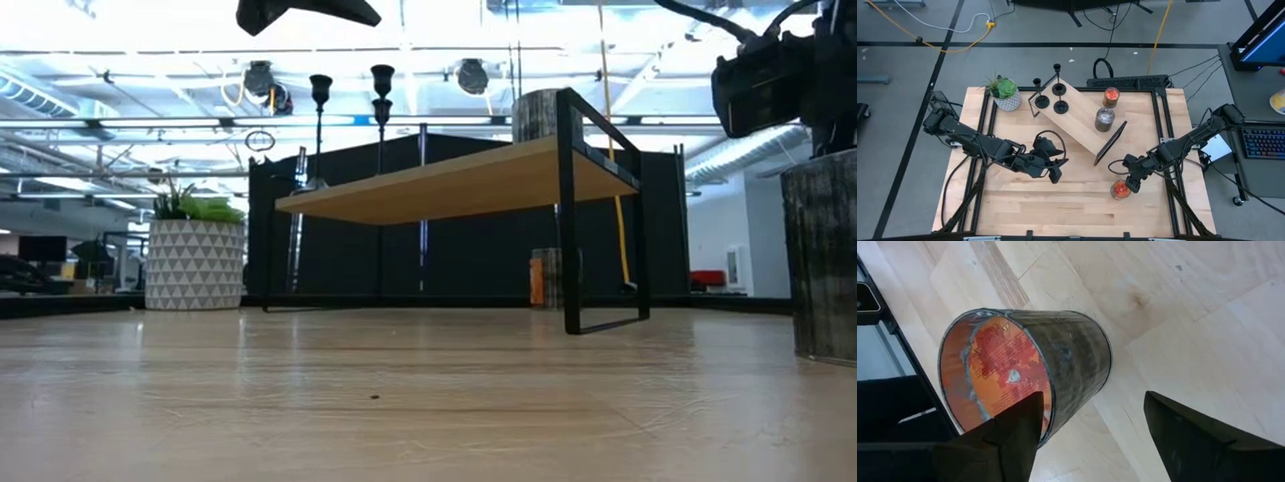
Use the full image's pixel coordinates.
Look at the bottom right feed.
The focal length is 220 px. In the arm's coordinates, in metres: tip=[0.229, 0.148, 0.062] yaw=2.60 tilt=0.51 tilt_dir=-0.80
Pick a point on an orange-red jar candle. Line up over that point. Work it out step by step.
Orange-red jar candle: pixel (1024, 374)
Going straight down, the gripper lands at: (1127, 369)
Error right in the image ~ -0.038 m
Error up in the image ~ 0.009 m, ignoring height (the point only appears below the landing spot because of the viewpoint)
Image right, in the arm's axes = (cos(yaw), sin(yaw)) = (cos(2.60), sin(2.60)) = (-0.857, 0.516)
Image up, in the arm's axes = (-sin(yaw), cos(yaw)) = (-0.516, -0.857)
Move = error right * image right + error up * image up = -0.038 * (-0.857, 0.516) + 0.009 * (-0.516, -0.857) = (0.028, -0.027) m
New position = tip + move = (0.229, 0.148) + (0.028, -0.027) = (0.257, 0.121) m
Length of the move = sqrt(0.028**2 + (-0.027)**2) = 0.039 m
Already lined up (within 0.02 m)? 0.039 >= 0.02, so no
